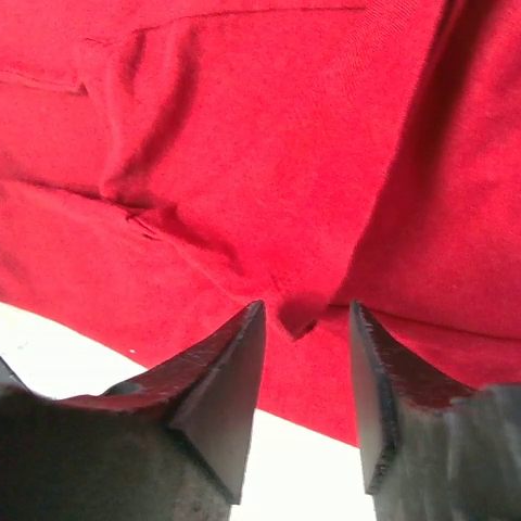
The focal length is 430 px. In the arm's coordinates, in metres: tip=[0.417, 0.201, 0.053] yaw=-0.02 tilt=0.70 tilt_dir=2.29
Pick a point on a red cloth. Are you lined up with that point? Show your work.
Red cloth: pixel (444, 163)
Where the gripper would land if it went straight down: (337, 286)
Error right in the picture ≈ 0.036 m
Error up in the picture ≈ 0.050 m
Picture right, in the arm's axes = (cos(yaw), sin(yaw)) = (cos(-0.02), sin(-0.02)) = (1.000, -0.020)
Picture up, in the arm's axes = (-sin(yaw), cos(yaw)) = (0.020, 1.000)
Move = error right × picture right + error up × picture up = 0.036 × (1.000, -0.020) + 0.050 × (0.020, 1.000) = (0.037, 0.049) m
Target = tip + move = (0.417, 0.201) + (0.037, 0.049) = (0.454, 0.250) m
Length of the move = √(0.037² + 0.049²) = 0.061 m
Lined up (within 0.02 m)? 0.061 ≥ 0.02, so no
